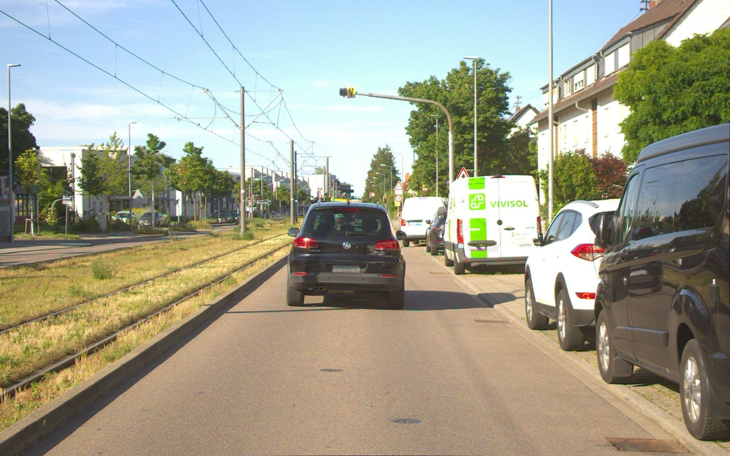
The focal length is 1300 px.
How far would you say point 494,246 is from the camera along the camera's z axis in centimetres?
2959

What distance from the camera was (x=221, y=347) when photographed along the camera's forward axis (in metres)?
14.3

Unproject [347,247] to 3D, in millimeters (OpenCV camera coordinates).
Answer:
(-218, 349, 19298)

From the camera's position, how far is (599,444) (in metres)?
8.76

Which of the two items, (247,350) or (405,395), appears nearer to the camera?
(405,395)

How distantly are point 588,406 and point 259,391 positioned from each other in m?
2.72

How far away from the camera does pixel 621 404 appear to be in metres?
10.7

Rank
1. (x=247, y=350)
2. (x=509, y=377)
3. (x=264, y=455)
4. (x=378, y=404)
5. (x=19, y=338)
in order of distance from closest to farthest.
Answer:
1. (x=264, y=455)
2. (x=378, y=404)
3. (x=509, y=377)
4. (x=247, y=350)
5. (x=19, y=338)

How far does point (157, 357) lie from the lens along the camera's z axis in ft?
41.8

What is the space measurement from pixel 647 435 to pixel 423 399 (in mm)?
2140

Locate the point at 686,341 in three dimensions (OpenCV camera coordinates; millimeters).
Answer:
(2265, 816, 9098)

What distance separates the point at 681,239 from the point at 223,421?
3.48 metres

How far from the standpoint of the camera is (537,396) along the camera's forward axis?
11.0 meters

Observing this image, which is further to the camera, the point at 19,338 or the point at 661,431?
the point at 19,338

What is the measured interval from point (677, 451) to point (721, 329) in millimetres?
969

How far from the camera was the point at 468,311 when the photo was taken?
65.9ft

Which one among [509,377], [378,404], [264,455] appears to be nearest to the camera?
[264,455]

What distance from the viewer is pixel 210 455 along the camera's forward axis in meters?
8.11

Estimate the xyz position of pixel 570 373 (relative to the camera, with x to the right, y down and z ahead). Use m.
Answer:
(2.02, 1.45, 12.66)

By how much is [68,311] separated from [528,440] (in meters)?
12.3

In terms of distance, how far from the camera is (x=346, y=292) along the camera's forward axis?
19610 millimetres

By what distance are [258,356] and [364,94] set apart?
110 feet

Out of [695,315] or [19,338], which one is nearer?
[695,315]
